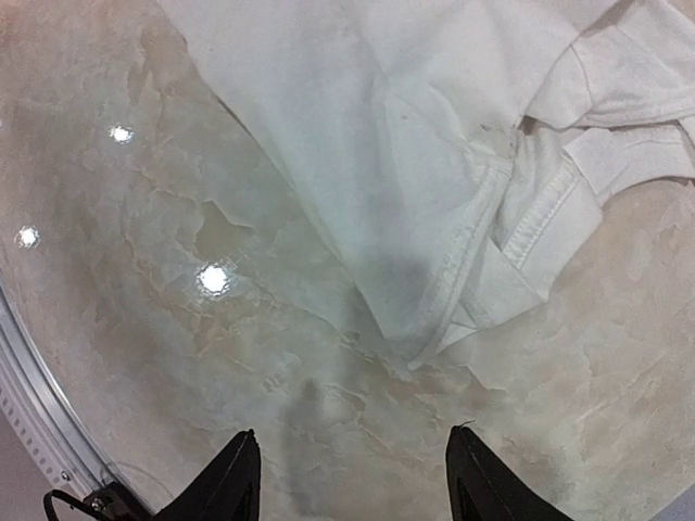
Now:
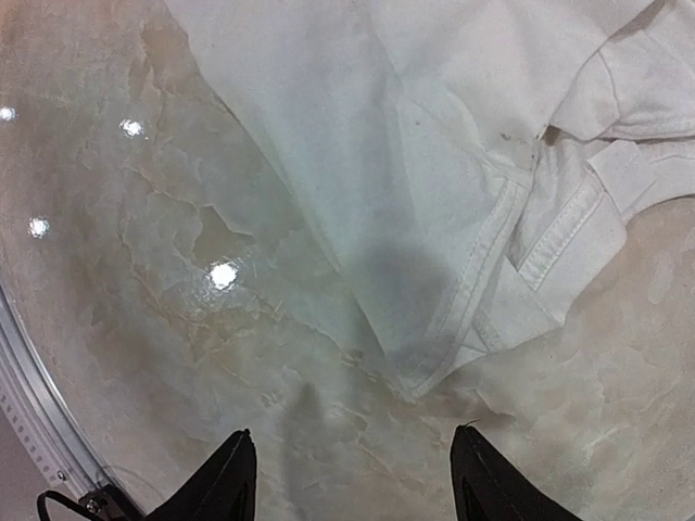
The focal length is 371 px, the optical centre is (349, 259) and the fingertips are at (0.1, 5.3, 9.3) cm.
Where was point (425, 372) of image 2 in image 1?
[418, 351]
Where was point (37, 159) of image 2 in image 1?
[37, 162]
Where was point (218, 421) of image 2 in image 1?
[222, 409]
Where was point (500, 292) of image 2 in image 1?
[485, 271]
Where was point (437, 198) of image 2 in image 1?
[423, 185]
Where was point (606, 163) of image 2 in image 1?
[581, 149]
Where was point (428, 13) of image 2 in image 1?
[411, 15]
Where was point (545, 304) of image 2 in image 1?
[529, 281]
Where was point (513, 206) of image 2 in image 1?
[494, 191]
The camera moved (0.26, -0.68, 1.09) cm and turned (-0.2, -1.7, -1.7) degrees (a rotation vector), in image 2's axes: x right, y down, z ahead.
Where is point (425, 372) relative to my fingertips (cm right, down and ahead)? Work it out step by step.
In image 1: (418, 351)
Lens distortion: too large to triangulate
Depth by eye ~ 14.6 cm
Right of the camera ~ 3.1 cm
Down from the camera ~ 4.7 cm
Offset = (right, down, depth) - fingertips = (3.1, 4.7, 14.6) - (0.1, 5.3, 9.3) = (3.0, -0.6, 5.3) cm
If I closed now, would that point be between the fingertips? no
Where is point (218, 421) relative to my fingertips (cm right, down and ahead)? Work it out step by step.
In image 1: (222, 409)
Lens distortion: too large to triangulate
Depth by eye ~ 18.0 cm
Right of the camera ~ -7.1 cm
Down from the camera ~ 8.8 cm
Offset = (right, down, depth) - fingertips = (-7.1, 8.8, 18.0) - (0.1, 5.3, 9.3) = (-7.2, 3.5, 8.7) cm
If I closed now, would that point be between the fingertips? no
